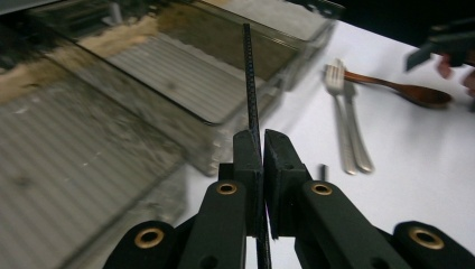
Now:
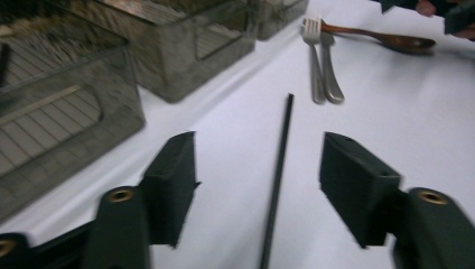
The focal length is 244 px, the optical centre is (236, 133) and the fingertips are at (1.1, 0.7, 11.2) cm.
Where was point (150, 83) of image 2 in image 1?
[193, 160]
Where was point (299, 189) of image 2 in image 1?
out of view
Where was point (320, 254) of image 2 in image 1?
out of view
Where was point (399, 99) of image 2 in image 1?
[421, 163]
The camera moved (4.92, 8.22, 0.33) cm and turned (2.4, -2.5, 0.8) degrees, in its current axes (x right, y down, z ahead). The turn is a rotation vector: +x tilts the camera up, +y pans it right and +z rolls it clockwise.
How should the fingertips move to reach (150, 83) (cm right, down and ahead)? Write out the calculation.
Same point in image 1: (193, 160)
Lens distortion: small
Corrected for the turn = (193, 160) rotated by (-2.4, 2.5, -0.8) degrees = (204, 171)
Disparity in y = 171 - 83 = 88 px
Pixels from centre = 171 - 133 = 38 px
Depth = (focal length × move down - pixels from centre × move ahead) / disparity = (244 × 8.22 - 38 × 0.33) / 88 = (2005.68 - 12.54) / 88 = 1993.14 / 88 = 22.6 cm
Right of the camera = (x - centre x) × depth / focal length = (150 - 236) × 22.6 / 244 = -8.0 cm
Down from the camera = (y - centre y) × depth / focal length = (83 - 133) × 22.6 / 244 = -4.6 cm
Offset = (right, down, depth) - fingertips = (-8.0, -4.6, 22.6) - (1.1, 0.7, 11.2) = (-9.1, -5.3, 11.4) cm
Between the fingers? no
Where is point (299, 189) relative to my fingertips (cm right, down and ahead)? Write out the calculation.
Same point in image 1: out of view, so can't triangulate
Estimated depth ≈ 18.1 cm
Right of the camera = (x - centre x) × depth / focal length = (299 - 236) × 18.1 / 244 = 4.7 cm
Down from the camera = (y - centre y) × depth / focal length = (189 - 133) × 18.1 / 244 = 4.2 cm
Offset = (right, down, depth) - fingertips = (4.7, 4.2, 18.1) - (1.1, 0.7, 11.2) = (3.6, 3.5, 6.9) cm
Between the fingers? no
